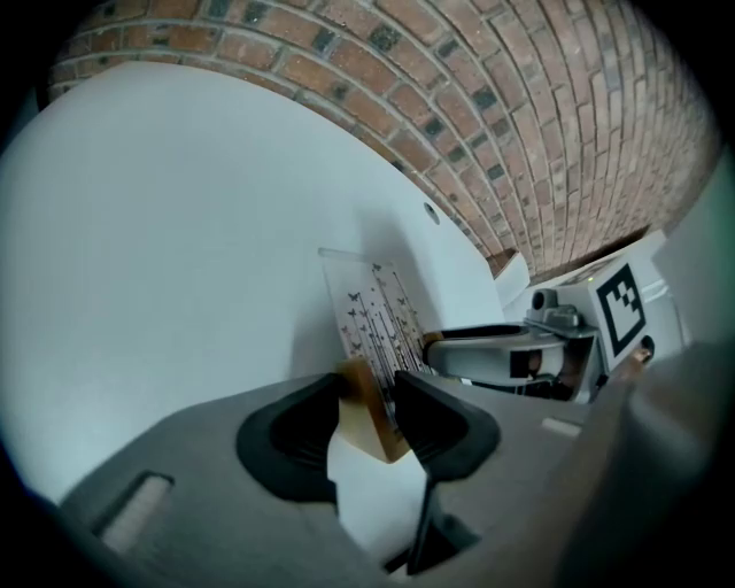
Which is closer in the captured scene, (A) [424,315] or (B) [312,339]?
(B) [312,339]

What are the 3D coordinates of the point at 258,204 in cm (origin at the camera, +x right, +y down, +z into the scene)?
(-8.2, -6.6, 11.3)

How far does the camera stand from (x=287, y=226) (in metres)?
0.124

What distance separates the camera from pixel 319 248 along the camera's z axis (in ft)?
0.448

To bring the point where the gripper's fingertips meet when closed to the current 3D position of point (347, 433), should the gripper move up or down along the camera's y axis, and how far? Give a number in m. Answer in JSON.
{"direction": "down", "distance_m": 0.045}

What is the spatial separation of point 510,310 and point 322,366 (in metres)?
1.279

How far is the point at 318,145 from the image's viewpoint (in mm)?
185

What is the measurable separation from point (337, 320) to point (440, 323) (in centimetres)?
15.6

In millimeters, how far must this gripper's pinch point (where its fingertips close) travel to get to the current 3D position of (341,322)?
43

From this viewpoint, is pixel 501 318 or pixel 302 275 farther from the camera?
pixel 501 318

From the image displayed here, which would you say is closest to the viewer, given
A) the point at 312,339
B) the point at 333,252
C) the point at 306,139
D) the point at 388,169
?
the point at 312,339

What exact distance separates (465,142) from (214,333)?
0.486m

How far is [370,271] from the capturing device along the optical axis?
16.2cm

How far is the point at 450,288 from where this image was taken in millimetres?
280

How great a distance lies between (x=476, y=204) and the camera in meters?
0.427

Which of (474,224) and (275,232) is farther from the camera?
(474,224)

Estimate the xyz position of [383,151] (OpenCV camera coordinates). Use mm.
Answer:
(35, -293, 303)

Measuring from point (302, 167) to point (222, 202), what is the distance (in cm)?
9.8

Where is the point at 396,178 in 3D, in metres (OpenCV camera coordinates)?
(0.060, -0.221, 0.302)

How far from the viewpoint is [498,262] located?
2.174 ft

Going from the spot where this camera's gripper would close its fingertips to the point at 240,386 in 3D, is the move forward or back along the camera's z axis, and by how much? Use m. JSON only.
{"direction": "back", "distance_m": 0.036}

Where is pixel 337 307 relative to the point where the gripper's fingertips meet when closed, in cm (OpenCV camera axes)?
(-3.0, -4.2, 1.7)

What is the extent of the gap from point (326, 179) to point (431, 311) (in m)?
0.201

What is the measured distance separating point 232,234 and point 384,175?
27.1 centimetres

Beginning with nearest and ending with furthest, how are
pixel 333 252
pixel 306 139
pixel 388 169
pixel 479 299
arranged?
pixel 333 252, pixel 306 139, pixel 388 169, pixel 479 299

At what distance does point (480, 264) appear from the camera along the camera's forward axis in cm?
52.4

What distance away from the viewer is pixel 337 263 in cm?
14.2
